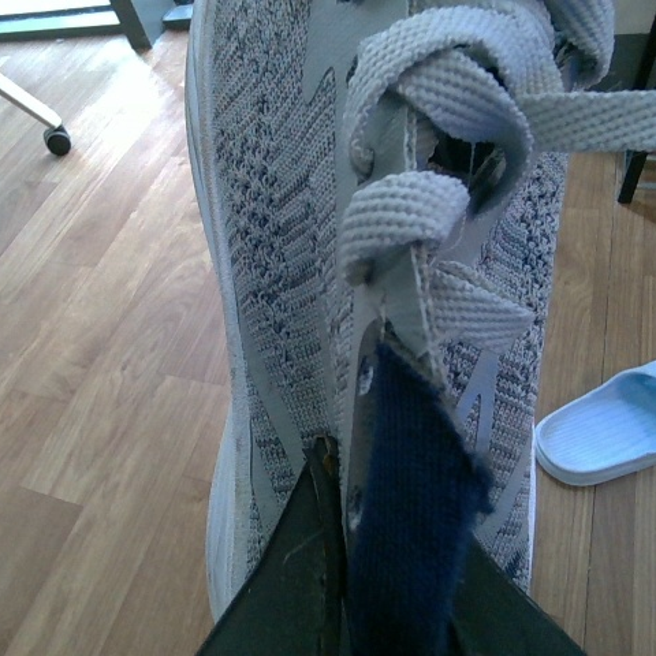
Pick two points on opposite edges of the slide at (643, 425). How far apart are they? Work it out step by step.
Actual size ~ 10.8 cm
Edges: (626, 370), (655, 465)
Apparent size = sqrt((655 - 626)**2 + (465 - 370)**2) = 99 px
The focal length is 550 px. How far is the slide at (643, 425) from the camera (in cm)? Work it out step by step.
Distance = focal length * actual size / apparent size = 550 * 10.8 / 99 = 60.0 cm
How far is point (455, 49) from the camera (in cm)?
6.5
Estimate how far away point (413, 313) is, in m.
0.06
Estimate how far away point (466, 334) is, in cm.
7.7
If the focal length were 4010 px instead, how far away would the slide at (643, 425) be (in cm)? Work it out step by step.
Distance = focal length * actual size / apparent size = 4010 * 10.8 / 99 = 437.5 cm
